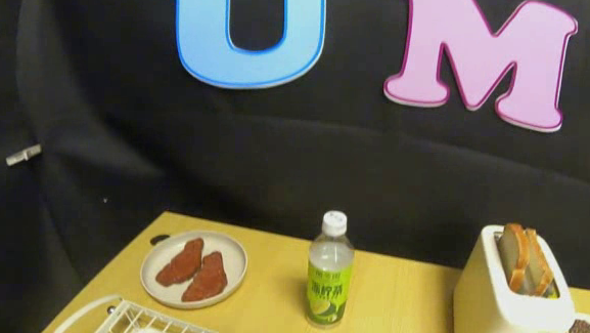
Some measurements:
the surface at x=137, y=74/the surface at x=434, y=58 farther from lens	surface at x=137, y=74
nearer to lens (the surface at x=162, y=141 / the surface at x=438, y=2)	surface at x=438, y=2
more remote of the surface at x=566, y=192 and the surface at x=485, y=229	surface at x=566, y=192
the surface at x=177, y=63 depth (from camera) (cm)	63.0
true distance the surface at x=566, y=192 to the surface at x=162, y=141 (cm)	88.7
